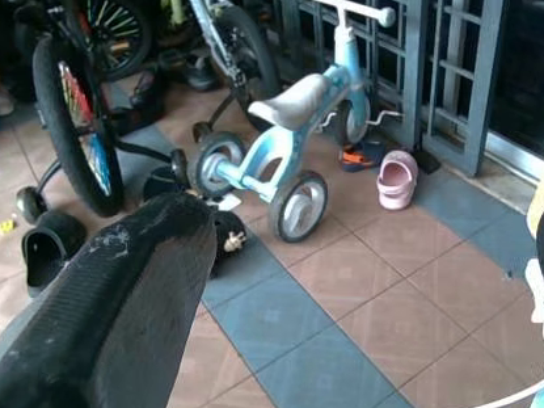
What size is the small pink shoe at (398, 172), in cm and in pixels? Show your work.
True size ~ 16.1 cm
Opposite edges: (389, 210), (404, 151)
Size in pixels = sqrt((404 - 389)**2 + (210 - 151)**2) = 61 px
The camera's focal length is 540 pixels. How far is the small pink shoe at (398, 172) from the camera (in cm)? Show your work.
Distance = focal length * true size / size in pixels = 540 * 16.1 / 61 = 142.5 cm
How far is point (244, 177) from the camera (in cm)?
131.4
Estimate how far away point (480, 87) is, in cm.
126.5
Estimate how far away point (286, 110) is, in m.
1.24
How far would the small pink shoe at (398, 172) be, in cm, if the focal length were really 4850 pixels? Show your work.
Distance = focal length * true size / size in pixels = 4850 * 16.1 / 61 = 1280.1 cm
